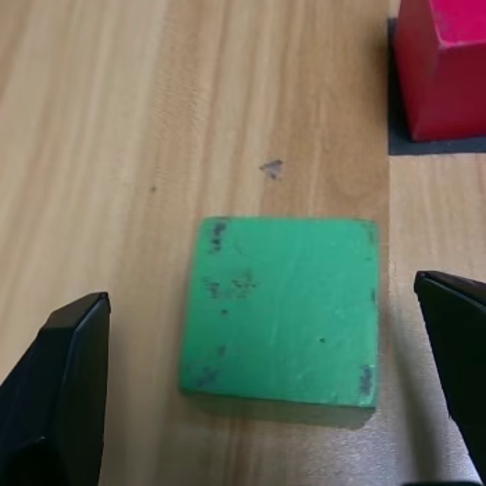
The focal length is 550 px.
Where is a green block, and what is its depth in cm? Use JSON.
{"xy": [282, 328], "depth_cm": 11.8}
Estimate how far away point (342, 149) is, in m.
0.18
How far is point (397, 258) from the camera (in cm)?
16.1
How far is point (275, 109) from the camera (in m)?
0.19
